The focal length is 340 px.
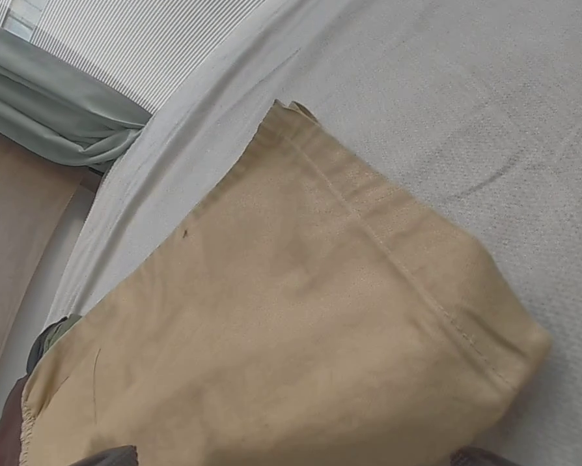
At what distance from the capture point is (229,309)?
0.175m

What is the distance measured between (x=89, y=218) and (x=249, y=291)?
104.0 centimetres

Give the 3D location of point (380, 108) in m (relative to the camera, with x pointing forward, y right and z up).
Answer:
(0.197, 0.053, 0.076)

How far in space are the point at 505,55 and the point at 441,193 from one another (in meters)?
0.088

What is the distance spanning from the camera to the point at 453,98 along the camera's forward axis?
0.158 metres

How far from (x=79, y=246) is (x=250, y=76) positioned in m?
0.775

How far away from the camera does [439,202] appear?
0.435 ft

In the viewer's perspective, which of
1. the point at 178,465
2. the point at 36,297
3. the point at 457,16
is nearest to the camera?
the point at 178,465

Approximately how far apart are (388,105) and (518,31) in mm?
84

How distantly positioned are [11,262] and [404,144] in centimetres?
115.5

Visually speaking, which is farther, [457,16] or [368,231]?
[457,16]

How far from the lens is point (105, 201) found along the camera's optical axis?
3.085 ft

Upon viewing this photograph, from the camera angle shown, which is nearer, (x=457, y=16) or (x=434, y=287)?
(x=434, y=287)

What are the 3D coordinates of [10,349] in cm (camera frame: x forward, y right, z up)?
(75.8, -81.5, -30.7)

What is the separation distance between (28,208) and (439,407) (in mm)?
1305

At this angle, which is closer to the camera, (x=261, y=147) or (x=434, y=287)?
(x=434, y=287)

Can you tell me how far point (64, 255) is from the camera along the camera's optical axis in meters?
1.054

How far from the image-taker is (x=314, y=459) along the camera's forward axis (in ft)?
0.282

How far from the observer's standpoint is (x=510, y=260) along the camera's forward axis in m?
0.100

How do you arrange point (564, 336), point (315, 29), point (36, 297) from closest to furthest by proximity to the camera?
point (564, 336) → point (315, 29) → point (36, 297)

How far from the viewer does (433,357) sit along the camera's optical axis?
0.076 m

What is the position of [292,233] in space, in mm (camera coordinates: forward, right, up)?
(180, 1, 0)

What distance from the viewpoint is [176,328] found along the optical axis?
8.26 inches
